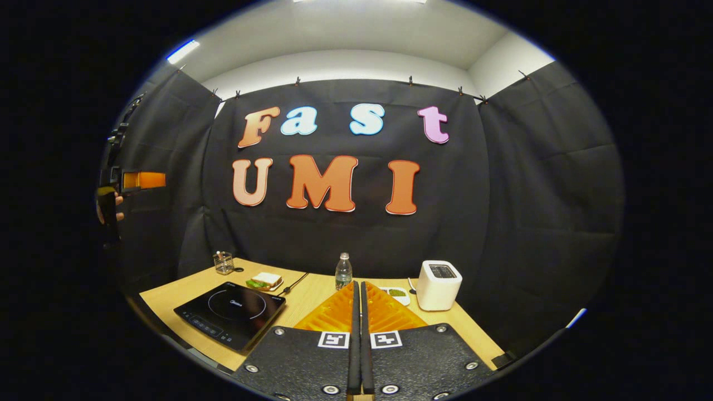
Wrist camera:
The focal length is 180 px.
Query: At what distance from the camera does point x=268, y=139 appear?
a) 87.4 centimeters
b) 50.9 centimeters
c) 257.1 centimeters
d) 149.9 centimeters
Result: a)
Query: Is the toaster located at x=439, y=284 out past 62 centimeters from the camera?
a) No
b) Yes
Result: a)
Query: So how far away from us is the cooktop located at x=231, y=312 in this picture?
a) 30.6 centimeters
b) 56.8 centimeters
Result: a)
Query: Please report the distance between the lens and the sandwich located at x=263, y=281.
a) 32.6 centimeters
b) 55.6 centimeters
c) 94.7 centimeters
d) 19.1 centimeters
Result: b)
Query: Please tell me the depth of the bottle located at x=343, y=272 as seen from the camera.
a) 152.7 centimeters
b) 93.0 centimeters
c) 56.6 centimeters
Result: c)
Query: Taking depth into account, what's the distance between the bottle located at x=343, y=272 and the sandwich located at x=263, y=281?
a) 32.0 centimeters
b) 57.7 centimeters
Result: a)
